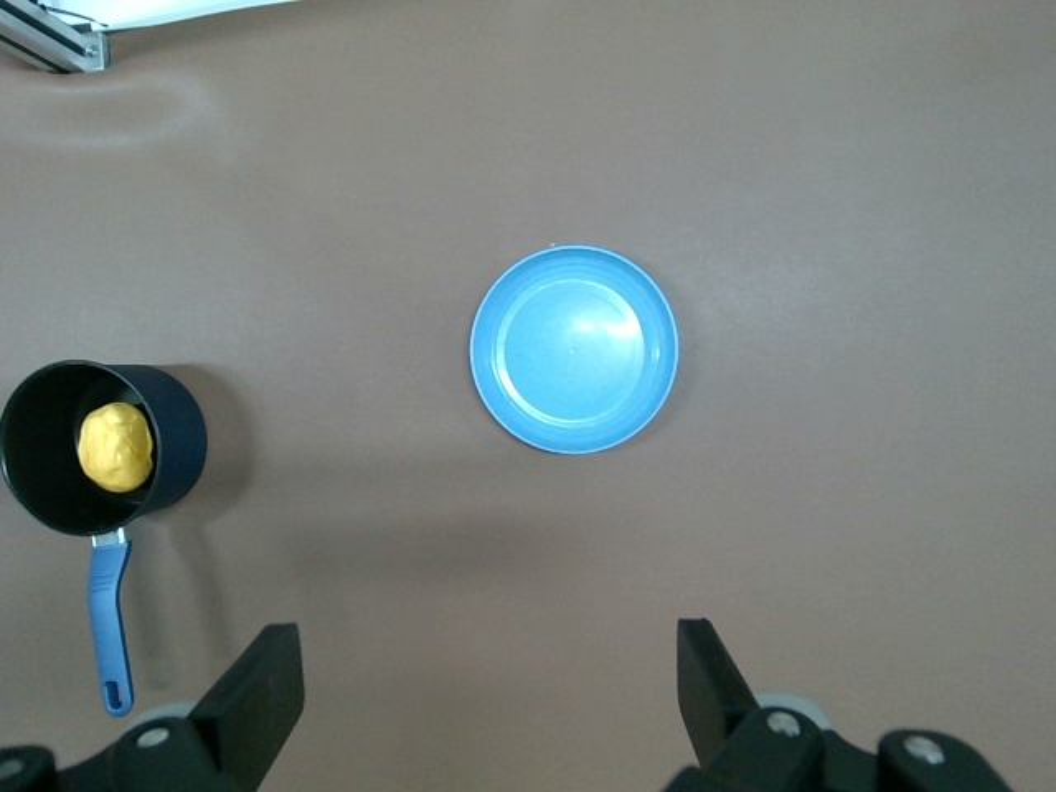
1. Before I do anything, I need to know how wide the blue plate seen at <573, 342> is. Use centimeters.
19.7 centimeters.
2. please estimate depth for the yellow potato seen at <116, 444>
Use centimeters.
60.5 centimeters.
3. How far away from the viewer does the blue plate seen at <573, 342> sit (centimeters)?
62.2 centimeters.
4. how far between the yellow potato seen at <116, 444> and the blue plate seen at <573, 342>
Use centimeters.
44.9 centimeters.
